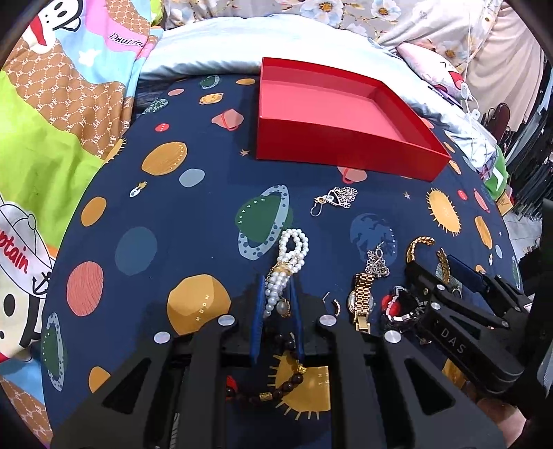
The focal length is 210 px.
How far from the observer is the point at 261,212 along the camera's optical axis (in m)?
0.174

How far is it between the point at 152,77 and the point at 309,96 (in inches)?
12.22

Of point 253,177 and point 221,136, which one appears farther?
point 221,136

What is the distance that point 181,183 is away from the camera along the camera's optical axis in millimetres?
180

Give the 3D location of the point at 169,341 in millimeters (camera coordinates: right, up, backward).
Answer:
(-37, -40, -58)

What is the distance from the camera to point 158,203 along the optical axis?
0.544 ft

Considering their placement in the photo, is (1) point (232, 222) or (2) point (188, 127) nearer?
(1) point (232, 222)

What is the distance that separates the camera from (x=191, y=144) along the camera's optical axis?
0.691 feet

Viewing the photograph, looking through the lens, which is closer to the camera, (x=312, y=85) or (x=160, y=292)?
(x=160, y=292)

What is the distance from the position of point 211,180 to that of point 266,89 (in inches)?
8.66

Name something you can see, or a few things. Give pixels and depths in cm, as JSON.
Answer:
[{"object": "gold clasp", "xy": [286, 268], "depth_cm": 12.4}, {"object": "navy planet-print cloth", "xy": [194, 214], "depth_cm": 16.4}]

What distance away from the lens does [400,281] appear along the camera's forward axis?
0.514 ft

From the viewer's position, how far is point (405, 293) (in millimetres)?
145

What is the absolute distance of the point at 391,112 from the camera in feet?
1.004

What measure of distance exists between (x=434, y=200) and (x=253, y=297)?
0.256 m

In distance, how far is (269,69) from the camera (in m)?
0.304

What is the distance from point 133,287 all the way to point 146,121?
0.235 meters

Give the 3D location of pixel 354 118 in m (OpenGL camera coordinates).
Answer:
(0.120, 0.166, -0.286)
